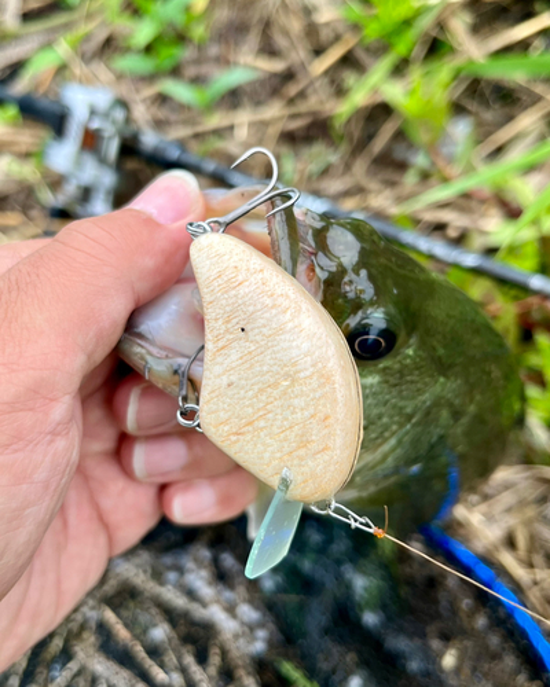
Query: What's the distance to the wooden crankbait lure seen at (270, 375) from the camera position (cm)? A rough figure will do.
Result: About 19 centimetres.
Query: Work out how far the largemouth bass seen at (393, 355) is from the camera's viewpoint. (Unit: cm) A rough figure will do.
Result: About 23 centimetres.
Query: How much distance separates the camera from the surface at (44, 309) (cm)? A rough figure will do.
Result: About 21 centimetres.
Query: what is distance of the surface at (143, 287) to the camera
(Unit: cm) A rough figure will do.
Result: About 23 centimetres.
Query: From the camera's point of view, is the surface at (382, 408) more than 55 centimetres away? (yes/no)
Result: No.
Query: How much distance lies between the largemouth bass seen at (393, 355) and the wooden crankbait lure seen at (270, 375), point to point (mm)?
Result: About 47 millimetres.
